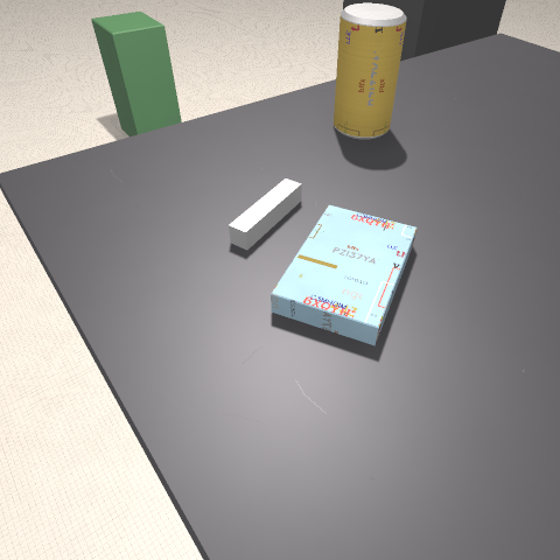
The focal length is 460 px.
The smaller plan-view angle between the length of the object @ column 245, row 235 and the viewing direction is 35 deg.
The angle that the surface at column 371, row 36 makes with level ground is 90 deg.
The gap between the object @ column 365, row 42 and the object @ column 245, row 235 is 5.2 in.
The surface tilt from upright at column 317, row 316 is 0 deg.
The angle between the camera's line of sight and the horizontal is 44 deg.
